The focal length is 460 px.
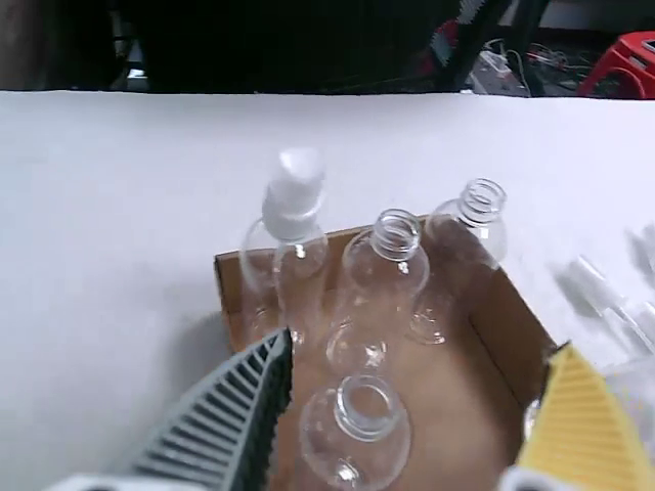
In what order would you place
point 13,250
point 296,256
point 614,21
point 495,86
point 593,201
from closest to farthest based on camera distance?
point 296,256 < point 13,250 < point 593,201 < point 495,86 < point 614,21

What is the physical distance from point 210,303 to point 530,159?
1.076 feet

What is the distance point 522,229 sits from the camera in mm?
378

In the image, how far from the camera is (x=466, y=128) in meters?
0.464

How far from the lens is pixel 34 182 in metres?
0.358

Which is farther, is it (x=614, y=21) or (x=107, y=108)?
(x=614, y=21)

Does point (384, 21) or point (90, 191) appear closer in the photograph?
point (90, 191)

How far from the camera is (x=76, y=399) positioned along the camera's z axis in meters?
0.253

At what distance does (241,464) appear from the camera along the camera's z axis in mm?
83

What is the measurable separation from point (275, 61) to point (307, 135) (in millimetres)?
234

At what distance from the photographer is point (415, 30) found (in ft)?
1.991

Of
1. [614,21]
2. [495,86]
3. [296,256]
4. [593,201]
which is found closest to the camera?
[296,256]

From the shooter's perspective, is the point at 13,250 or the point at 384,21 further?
the point at 384,21

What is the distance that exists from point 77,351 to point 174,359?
56 mm

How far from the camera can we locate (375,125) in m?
0.452

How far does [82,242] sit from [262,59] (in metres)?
0.382

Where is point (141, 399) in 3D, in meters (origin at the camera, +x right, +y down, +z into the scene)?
(-0.104, 0.085, 0.259)

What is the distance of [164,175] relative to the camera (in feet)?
1.237

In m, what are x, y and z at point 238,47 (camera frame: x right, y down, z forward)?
(-0.114, -0.255, 0.592)

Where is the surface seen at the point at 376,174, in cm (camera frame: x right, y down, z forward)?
(4.2, -6.4, 40.3)

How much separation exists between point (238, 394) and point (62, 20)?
1.799 meters

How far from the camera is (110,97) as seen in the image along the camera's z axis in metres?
0.437

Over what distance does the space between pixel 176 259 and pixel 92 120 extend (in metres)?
0.183
